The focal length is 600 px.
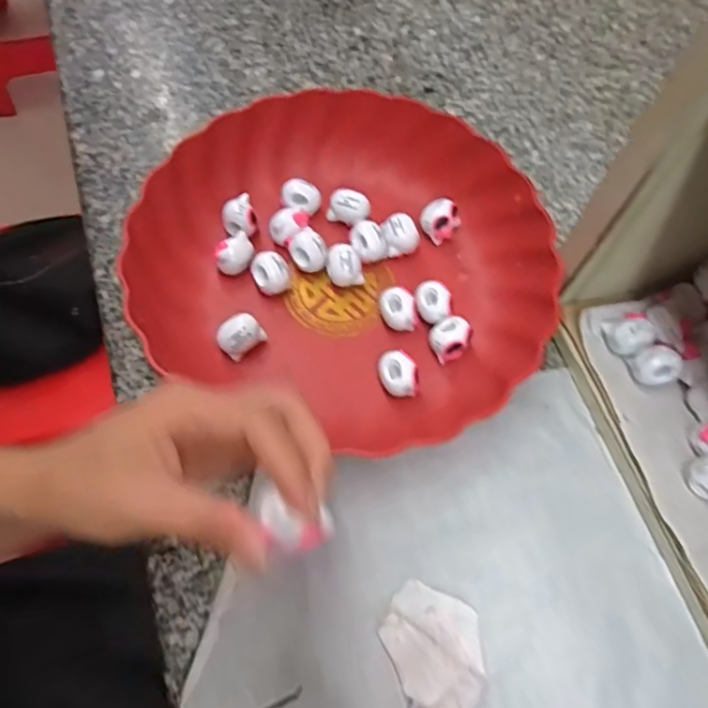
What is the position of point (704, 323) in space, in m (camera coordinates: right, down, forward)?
(0.204, -0.018, 0.357)

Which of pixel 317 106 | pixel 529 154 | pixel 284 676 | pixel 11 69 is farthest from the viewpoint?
pixel 11 69

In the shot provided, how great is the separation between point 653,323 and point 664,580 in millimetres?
141

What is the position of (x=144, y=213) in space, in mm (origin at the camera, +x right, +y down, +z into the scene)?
(-120, -81, 344)

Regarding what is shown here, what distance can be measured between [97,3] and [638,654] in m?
0.605

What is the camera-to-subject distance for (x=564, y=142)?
0.459 metres

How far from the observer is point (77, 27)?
488 mm

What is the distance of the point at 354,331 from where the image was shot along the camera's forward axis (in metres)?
0.372

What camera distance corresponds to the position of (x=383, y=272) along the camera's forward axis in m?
0.394

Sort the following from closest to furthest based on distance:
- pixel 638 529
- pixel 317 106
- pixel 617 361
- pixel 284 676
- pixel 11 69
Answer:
pixel 284 676 → pixel 638 529 → pixel 617 361 → pixel 317 106 → pixel 11 69

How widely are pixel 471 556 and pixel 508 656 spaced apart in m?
0.049

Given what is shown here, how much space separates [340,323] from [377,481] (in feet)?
0.326

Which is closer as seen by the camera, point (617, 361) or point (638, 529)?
point (638, 529)

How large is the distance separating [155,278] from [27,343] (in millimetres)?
363

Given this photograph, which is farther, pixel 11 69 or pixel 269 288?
pixel 11 69

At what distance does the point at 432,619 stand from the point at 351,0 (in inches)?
19.42

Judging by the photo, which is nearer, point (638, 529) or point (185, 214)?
point (638, 529)

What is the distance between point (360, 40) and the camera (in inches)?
19.67

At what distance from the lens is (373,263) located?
39.2 cm

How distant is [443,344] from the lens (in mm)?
352

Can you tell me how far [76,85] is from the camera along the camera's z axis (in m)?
0.458

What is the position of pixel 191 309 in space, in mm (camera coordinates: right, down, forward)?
(-100, -27, 370)

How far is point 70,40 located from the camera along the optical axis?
478mm
